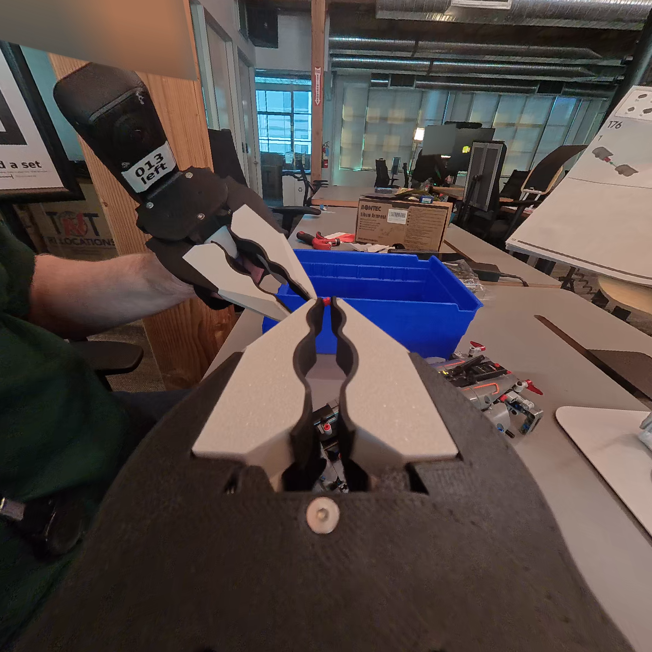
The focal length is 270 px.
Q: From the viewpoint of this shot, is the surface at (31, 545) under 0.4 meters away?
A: yes
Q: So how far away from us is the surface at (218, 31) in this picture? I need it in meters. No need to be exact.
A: 3.63 meters
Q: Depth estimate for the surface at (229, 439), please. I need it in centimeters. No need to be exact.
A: 7 centimeters
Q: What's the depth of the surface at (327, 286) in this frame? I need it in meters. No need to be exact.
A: 0.56 meters
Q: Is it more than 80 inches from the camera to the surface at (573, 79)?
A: yes
